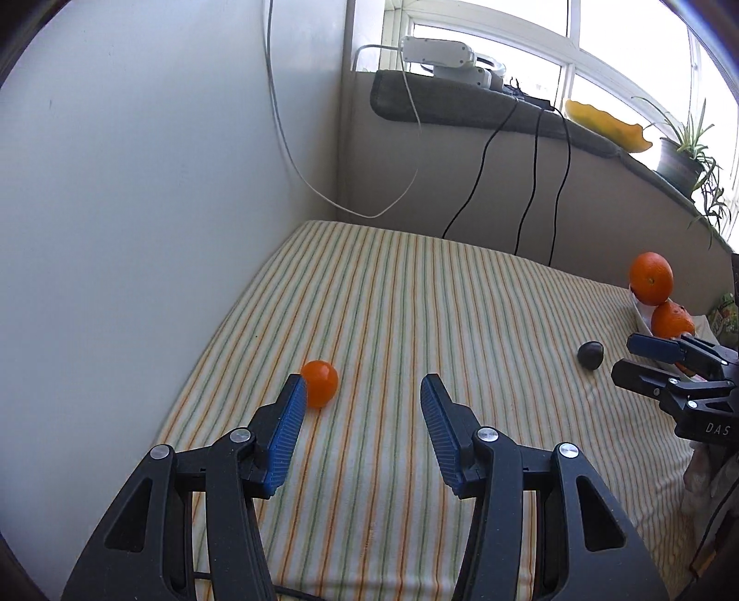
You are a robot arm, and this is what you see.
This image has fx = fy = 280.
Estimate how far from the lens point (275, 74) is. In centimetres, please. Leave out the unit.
17.3

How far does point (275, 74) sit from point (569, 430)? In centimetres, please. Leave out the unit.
36.1

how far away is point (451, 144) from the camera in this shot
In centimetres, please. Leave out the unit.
35.6

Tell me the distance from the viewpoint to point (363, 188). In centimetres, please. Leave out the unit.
43.7

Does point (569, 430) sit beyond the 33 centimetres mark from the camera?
no

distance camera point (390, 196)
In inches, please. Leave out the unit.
17.0

